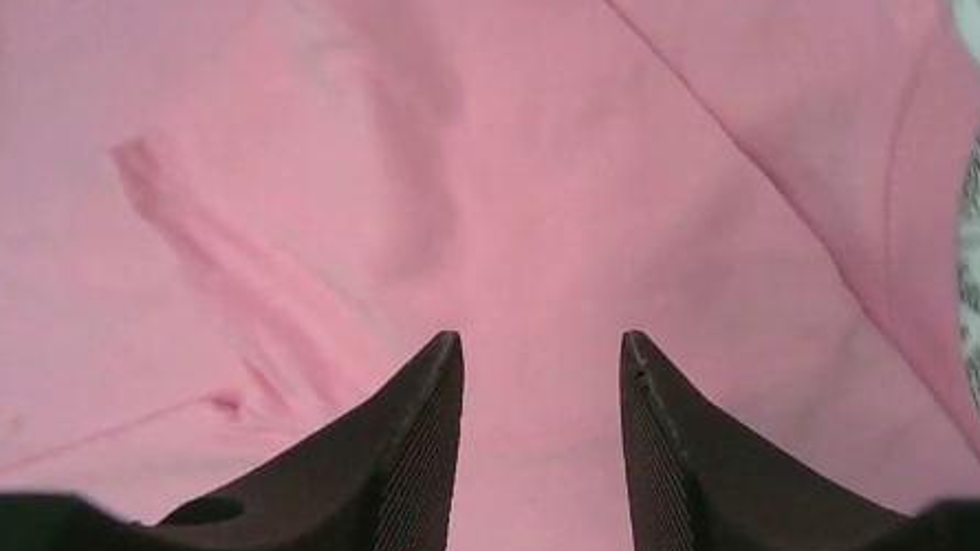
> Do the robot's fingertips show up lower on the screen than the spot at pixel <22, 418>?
No.
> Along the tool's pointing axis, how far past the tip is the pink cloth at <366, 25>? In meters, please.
0.134 m ahead.
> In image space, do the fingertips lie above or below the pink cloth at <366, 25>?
The fingertips appear below the pink cloth at <366, 25> in the 2D image.
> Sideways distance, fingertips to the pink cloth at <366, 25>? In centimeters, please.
Best guess: 5.3 cm left.
